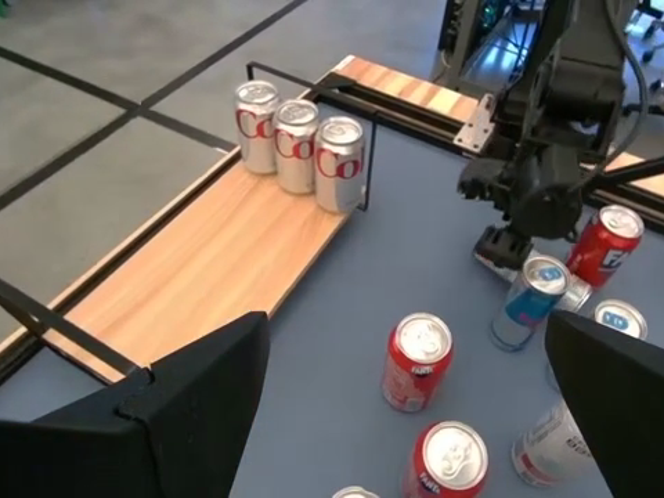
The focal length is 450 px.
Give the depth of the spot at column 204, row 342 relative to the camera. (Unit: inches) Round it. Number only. 3
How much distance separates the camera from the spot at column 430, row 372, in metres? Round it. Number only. 0.43
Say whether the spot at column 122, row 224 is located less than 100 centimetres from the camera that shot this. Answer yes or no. no
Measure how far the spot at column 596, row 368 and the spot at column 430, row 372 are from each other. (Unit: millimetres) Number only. 365
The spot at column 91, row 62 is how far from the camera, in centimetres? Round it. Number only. 264
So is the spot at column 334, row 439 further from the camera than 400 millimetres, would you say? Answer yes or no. yes
